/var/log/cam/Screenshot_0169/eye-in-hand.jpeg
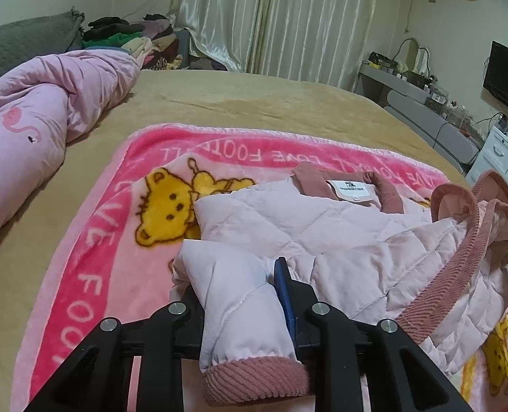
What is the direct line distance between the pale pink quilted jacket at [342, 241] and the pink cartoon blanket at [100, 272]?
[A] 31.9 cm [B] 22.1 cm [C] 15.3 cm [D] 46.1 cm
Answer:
A
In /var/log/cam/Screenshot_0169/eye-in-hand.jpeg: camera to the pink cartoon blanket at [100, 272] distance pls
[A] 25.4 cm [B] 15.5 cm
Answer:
A
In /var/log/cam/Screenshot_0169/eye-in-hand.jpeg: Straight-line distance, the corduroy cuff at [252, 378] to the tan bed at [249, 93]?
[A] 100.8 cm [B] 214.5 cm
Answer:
A
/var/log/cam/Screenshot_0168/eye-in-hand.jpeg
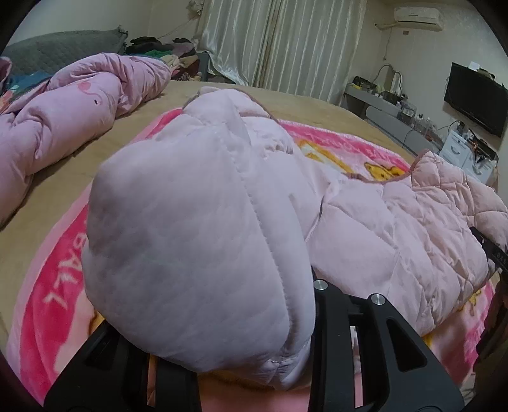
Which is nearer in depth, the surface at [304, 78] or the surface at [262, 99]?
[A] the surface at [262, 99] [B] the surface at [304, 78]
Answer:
A
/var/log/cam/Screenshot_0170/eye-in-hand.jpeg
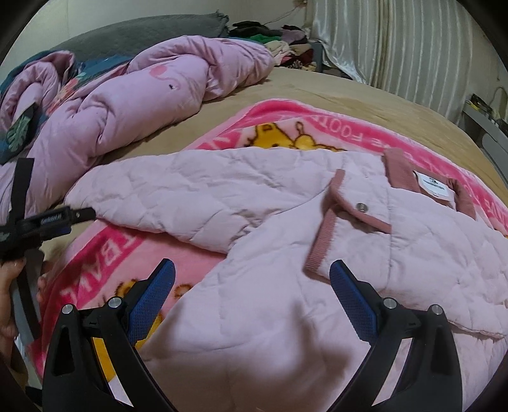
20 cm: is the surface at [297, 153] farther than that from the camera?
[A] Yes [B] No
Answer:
A
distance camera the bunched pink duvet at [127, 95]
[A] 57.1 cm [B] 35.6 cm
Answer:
B
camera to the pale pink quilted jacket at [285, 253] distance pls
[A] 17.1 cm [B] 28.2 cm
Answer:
A
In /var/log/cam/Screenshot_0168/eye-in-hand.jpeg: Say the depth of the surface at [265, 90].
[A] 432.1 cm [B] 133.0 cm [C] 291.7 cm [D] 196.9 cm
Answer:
B
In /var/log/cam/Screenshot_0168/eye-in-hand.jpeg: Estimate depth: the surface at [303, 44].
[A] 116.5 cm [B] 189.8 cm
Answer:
B
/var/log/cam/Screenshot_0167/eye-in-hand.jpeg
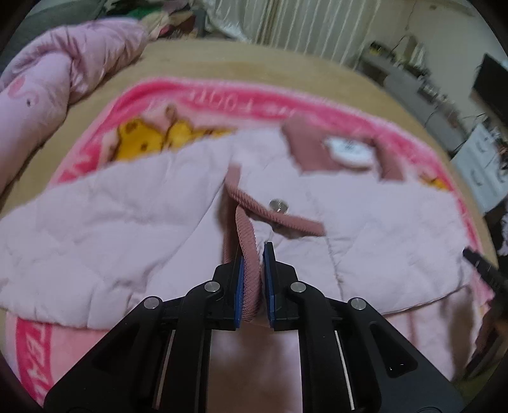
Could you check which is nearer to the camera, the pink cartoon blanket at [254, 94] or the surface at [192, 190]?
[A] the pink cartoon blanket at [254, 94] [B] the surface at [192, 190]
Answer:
B
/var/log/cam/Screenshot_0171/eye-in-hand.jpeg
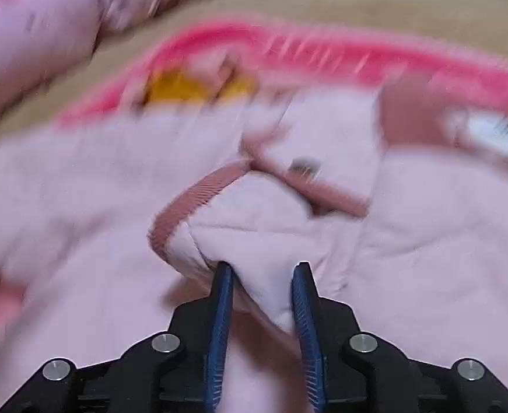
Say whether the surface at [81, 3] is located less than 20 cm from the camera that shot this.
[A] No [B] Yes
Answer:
A
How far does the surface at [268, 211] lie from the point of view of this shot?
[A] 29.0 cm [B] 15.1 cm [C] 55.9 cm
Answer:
B
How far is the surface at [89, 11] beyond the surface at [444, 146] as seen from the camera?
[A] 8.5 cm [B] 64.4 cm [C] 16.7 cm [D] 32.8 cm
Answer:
D
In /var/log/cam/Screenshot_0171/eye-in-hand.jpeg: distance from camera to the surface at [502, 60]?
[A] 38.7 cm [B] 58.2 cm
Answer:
A
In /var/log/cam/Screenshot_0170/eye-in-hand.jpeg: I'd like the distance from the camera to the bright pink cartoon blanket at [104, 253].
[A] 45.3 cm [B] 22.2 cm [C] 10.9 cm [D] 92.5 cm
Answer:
B
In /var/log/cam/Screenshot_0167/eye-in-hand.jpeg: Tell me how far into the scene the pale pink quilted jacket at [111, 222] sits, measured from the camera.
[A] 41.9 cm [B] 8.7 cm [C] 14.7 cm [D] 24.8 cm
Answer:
C
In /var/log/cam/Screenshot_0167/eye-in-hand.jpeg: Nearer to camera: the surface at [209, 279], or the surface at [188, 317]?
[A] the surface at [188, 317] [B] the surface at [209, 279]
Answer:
A
